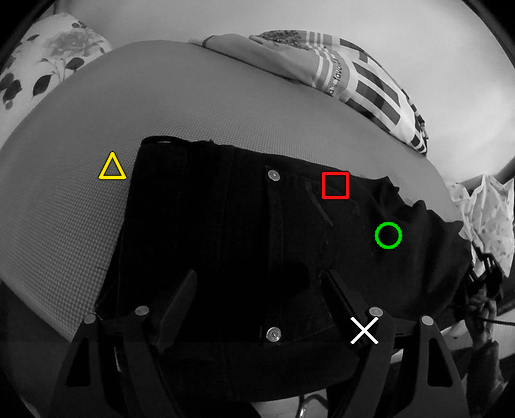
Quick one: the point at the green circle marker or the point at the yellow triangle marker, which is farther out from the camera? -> the point at the green circle marker
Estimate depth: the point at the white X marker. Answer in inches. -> Around 2.5 inches.
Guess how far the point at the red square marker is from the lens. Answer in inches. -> Estimated at 7.4 inches.
